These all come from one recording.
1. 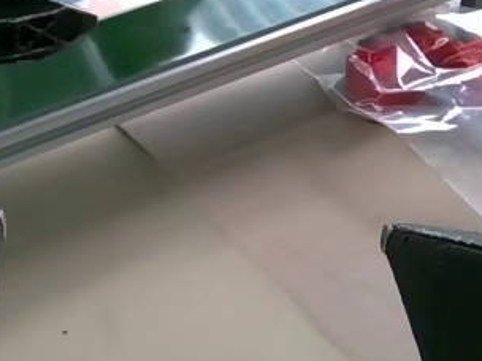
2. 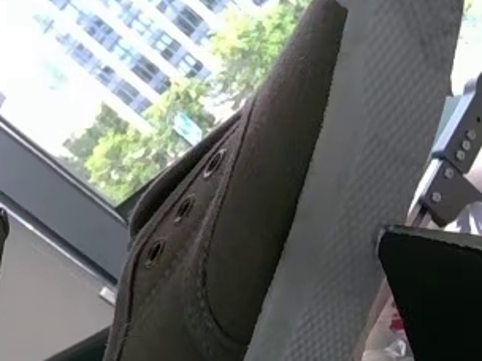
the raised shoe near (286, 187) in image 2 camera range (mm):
126
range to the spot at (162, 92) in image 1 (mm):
355
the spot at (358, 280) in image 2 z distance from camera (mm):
110
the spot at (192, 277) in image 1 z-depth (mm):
326
